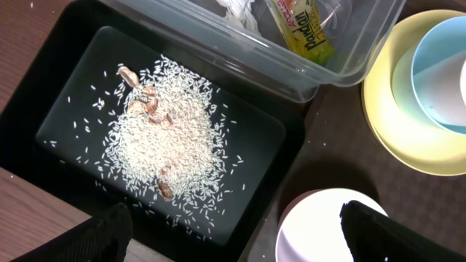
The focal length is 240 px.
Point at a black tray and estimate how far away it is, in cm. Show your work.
Pixel: (96, 40)
Edge pixels: (29, 69), (269, 200)
Apparent span = √((269 − 29)² + (200 − 69)²) = 273 px
True span ≈ 27.6 cm
Distance from the camera = focal length × true span / apparent span = 240 × 27.6 / 273 = 24.3 cm
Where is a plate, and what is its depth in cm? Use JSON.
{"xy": [429, 148], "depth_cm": 27.9}
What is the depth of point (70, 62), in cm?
25.9
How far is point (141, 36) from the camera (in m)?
0.259
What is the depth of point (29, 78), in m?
0.231
